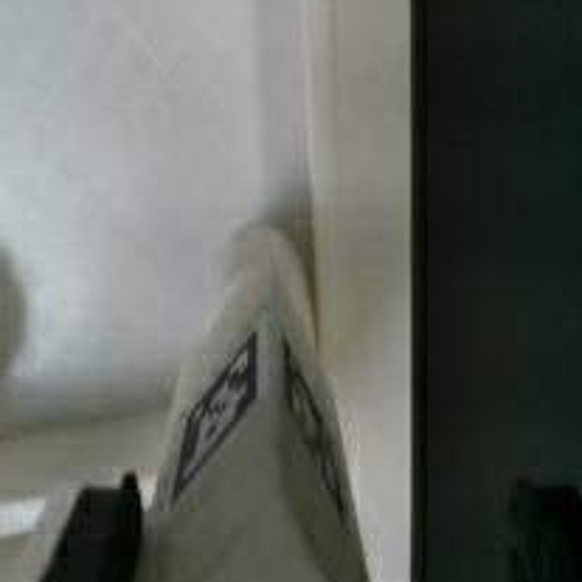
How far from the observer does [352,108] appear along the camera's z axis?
120mm

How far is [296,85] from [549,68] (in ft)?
0.278

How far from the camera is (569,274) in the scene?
162mm

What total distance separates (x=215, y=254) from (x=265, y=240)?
0.020m

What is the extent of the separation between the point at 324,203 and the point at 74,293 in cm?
9.0

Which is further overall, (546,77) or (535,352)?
(535,352)

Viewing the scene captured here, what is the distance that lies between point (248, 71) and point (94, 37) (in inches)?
1.88

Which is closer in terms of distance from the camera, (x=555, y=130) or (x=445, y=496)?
(x=555, y=130)

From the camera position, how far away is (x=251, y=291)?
0.123m

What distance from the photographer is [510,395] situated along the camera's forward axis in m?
0.172

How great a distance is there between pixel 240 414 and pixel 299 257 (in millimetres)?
71

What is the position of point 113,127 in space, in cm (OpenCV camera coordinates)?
(-5.7, -3.0, 14.4)

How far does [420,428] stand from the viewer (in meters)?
0.173

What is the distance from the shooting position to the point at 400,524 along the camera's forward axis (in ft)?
0.490

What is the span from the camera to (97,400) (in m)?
0.163

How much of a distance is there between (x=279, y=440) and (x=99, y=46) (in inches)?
4.04

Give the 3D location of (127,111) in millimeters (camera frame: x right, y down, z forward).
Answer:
(-52, -32, 143)

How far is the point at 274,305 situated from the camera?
11.4cm

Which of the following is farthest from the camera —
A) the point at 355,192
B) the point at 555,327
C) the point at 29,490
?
the point at 555,327

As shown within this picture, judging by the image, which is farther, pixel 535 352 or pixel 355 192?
pixel 535 352

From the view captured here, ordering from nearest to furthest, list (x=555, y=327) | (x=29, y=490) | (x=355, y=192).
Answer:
(x=355, y=192)
(x=29, y=490)
(x=555, y=327)

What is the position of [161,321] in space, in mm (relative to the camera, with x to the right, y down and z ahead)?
(-46, 6, 158)

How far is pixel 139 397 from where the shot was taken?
0.163 meters
